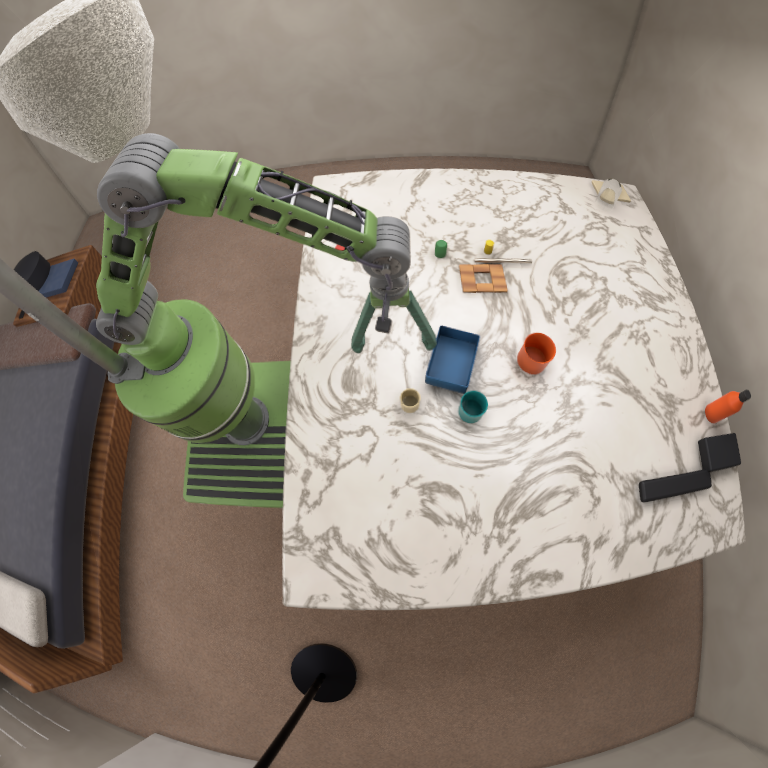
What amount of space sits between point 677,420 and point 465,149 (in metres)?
2.539

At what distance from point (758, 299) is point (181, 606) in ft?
10.631

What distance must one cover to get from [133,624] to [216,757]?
2.882 ft

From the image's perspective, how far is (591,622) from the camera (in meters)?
1.499

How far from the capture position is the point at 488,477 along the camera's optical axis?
1066 millimetres

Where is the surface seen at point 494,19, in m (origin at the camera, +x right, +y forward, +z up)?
(0.684, 1.593, 2.255)

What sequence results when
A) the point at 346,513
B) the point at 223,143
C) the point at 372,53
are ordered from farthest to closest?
the point at 223,143, the point at 372,53, the point at 346,513

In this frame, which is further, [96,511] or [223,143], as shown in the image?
[223,143]

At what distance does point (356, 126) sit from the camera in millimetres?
2444

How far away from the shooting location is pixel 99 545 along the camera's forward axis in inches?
59.62

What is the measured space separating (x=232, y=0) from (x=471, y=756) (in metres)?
4.365

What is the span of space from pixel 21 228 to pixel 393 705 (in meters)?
4.166

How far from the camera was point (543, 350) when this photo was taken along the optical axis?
1.180 meters

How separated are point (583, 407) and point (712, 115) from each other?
1806 millimetres

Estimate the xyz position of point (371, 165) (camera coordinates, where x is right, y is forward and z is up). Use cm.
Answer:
(-9.7, 270.0, 169.4)

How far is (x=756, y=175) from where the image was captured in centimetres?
100.9

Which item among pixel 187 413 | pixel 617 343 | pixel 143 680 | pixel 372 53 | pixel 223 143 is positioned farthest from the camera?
pixel 223 143

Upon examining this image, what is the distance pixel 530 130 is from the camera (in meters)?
2.407

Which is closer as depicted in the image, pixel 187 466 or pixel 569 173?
pixel 187 466

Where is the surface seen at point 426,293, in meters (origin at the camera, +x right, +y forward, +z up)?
(0.145, 1.301, 0.309)

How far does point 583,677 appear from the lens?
4.552 feet

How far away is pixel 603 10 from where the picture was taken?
4.457 feet

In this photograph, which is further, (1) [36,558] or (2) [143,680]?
(2) [143,680]
